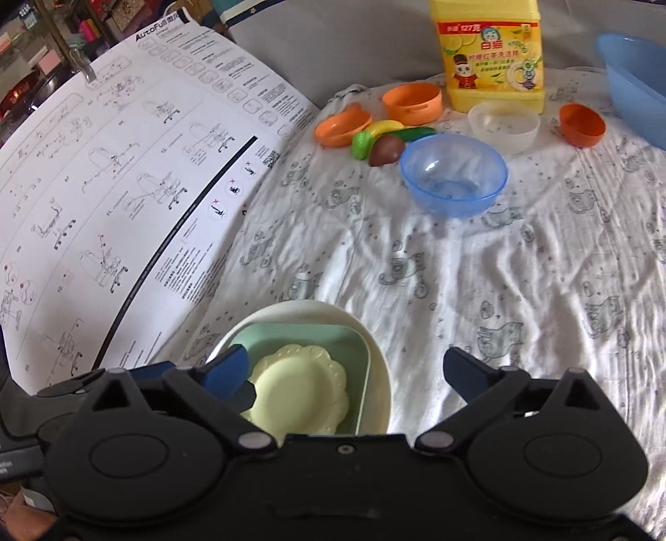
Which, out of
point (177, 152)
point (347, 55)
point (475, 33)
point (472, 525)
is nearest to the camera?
point (472, 525)

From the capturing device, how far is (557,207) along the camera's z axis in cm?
25.5

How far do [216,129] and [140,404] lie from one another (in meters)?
0.537

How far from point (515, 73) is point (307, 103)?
1.566ft

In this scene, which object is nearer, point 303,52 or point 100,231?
point 100,231

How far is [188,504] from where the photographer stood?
36mm

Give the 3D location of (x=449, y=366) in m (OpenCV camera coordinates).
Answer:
(0.043, 0.038, 0.119)

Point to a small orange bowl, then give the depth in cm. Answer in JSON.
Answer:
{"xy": [581, 124], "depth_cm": 27.7}

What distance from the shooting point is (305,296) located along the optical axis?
11.75 inches

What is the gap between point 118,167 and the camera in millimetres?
373

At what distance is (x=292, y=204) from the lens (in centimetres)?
40.2

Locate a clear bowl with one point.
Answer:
[504, 124]

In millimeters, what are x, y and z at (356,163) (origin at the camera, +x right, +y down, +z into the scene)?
(16, -149, 396)

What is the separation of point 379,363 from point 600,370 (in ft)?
0.564

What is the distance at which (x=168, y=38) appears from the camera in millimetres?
460

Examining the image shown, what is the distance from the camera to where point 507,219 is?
0.268 m

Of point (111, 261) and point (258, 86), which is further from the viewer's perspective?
point (258, 86)

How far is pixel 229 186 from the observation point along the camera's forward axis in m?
0.464

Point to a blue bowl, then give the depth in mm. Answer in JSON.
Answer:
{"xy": [453, 177], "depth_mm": 320}

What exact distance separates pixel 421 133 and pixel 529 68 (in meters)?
0.188
